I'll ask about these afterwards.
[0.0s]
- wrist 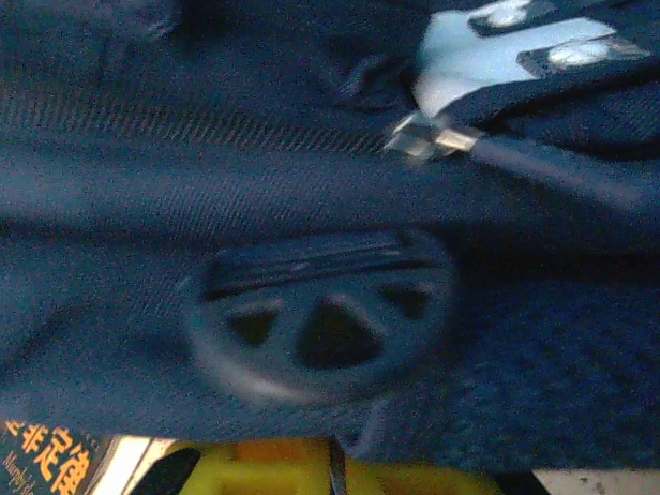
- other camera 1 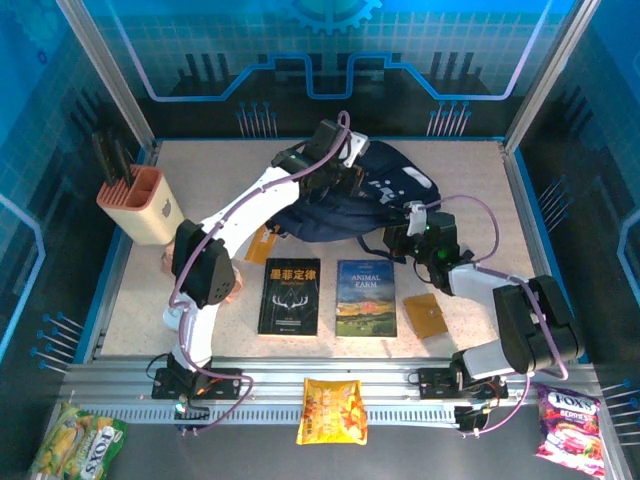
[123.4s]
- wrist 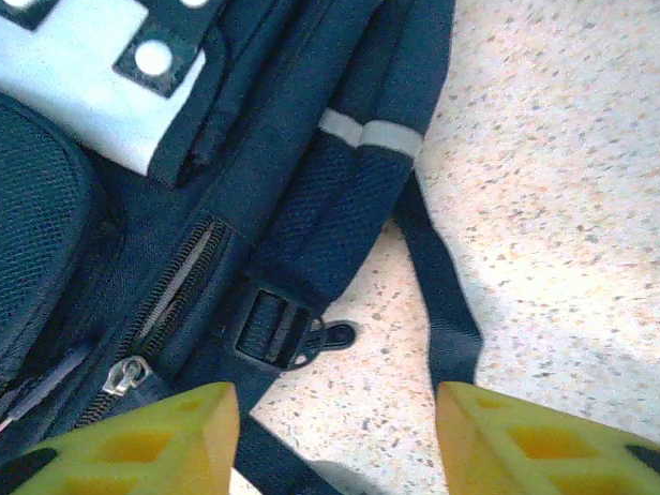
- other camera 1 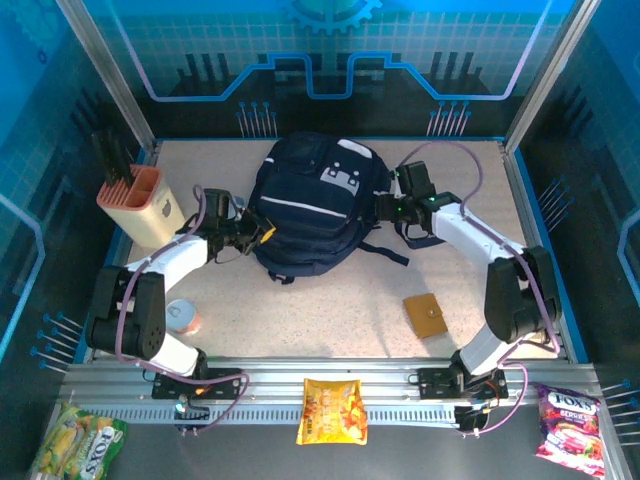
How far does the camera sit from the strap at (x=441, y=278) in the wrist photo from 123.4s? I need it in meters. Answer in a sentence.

The distance from the camera to the strap at (x=441, y=278) in the wrist photo from 123.4s comes out to 0.206 m.

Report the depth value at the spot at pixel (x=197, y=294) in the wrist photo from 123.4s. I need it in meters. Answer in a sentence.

The z-distance from the camera to the spot at pixel (x=197, y=294) in the wrist photo from 123.4s is 0.159 m.

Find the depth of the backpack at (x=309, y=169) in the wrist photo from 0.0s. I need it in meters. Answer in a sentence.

The camera sees the backpack at (x=309, y=169) in the wrist photo from 0.0s at a depth of 0.078 m.

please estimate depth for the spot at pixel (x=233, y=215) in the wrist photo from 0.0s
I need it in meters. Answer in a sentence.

The distance between the lens and the spot at pixel (x=233, y=215) in the wrist photo from 0.0s is 0.076 m.

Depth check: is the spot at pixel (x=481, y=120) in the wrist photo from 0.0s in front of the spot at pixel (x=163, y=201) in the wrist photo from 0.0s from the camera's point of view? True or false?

false

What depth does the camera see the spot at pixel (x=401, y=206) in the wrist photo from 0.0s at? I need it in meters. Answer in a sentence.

The camera sees the spot at pixel (x=401, y=206) in the wrist photo from 0.0s at a depth of 0.078 m.

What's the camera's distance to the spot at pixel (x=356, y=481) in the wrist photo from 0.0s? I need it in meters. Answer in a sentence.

Seen from the camera, the spot at pixel (x=356, y=481) in the wrist photo from 0.0s lies at a depth of 0.056 m.

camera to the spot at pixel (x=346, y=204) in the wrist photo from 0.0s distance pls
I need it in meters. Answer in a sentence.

The spot at pixel (x=346, y=204) in the wrist photo from 0.0s has a depth from the camera of 0.077 m.

